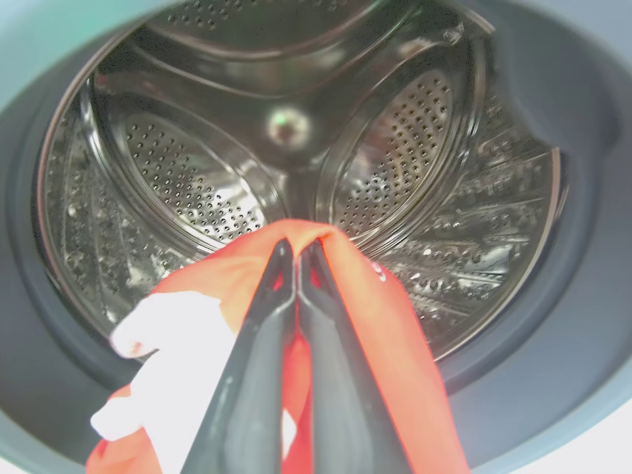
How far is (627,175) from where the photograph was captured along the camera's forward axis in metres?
0.14

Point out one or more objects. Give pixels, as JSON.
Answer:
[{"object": "steel drum", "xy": [194, 184]}]

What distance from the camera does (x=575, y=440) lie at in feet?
0.67

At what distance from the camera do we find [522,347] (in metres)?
0.23

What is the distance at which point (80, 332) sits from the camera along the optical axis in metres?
0.20

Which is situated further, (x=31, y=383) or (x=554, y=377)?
(x=554, y=377)

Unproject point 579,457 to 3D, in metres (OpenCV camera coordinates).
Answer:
(0.176, 0.147, 0.218)

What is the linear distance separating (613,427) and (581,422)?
0.02m

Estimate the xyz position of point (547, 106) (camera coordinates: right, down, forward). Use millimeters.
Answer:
(101, -57, 142)

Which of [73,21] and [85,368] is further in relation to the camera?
[85,368]

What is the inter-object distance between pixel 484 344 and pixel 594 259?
0.11m

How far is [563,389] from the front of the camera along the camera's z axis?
20.0cm

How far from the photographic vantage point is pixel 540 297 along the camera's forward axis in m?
0.23

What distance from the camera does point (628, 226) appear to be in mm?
157

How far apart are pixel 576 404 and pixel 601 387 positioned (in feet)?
0.07

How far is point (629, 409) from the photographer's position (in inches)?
7.28

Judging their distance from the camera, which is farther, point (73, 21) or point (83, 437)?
point (83, 437)

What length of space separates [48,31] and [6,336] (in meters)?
0.14
